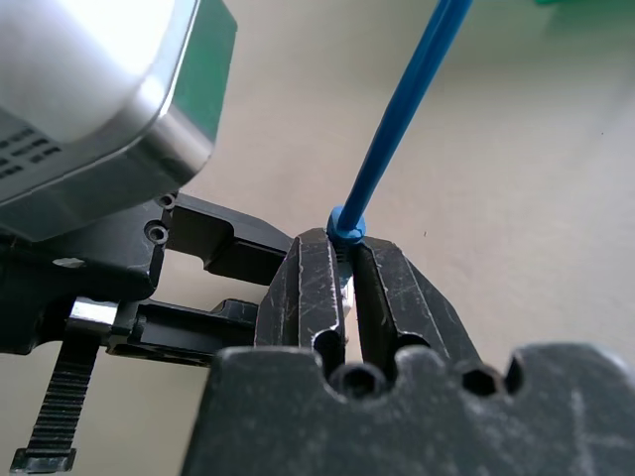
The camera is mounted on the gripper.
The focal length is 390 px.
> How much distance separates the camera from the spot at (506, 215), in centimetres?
14.1 centimetres
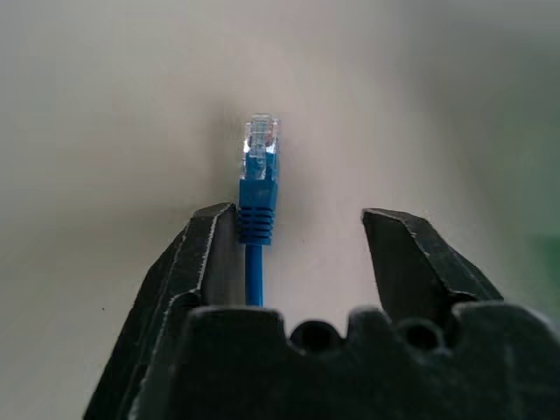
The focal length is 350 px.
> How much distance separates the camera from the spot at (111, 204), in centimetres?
10.6 centimetres
